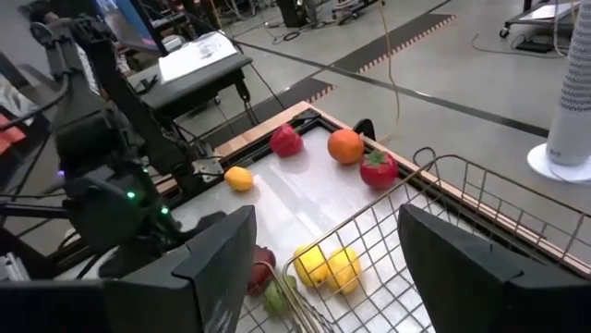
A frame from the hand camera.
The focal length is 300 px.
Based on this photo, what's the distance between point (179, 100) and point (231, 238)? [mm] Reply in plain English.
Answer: The distance of point (179, 100) from point (231, 238) is about 1062 millimeters.
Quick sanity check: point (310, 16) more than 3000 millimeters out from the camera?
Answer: Yep
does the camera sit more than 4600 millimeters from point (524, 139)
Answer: Nope
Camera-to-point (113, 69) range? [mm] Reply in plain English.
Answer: The depth of point (113, 69) is 506 millimeters.
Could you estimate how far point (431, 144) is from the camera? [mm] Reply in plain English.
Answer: Seen from the camera, point (431, 144) lies at a depth of 2066 millimeters.
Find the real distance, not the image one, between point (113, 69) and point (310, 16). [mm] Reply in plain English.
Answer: Measured point to point, point (113, 69) and point (310, 16) are 5181 millimeters apart.
